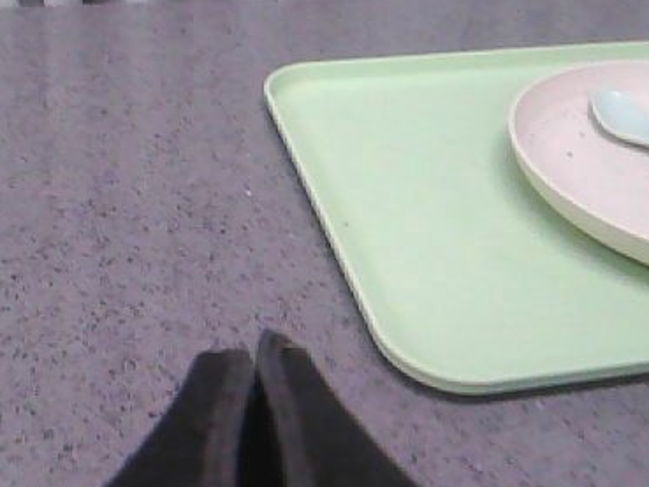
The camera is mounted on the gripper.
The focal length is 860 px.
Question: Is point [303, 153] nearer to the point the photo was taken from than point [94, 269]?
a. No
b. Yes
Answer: a

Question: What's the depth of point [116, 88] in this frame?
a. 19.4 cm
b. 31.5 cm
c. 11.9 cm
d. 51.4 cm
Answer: d

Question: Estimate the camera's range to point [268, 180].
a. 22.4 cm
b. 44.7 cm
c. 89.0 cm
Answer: b

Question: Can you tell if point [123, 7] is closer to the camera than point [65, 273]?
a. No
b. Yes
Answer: a

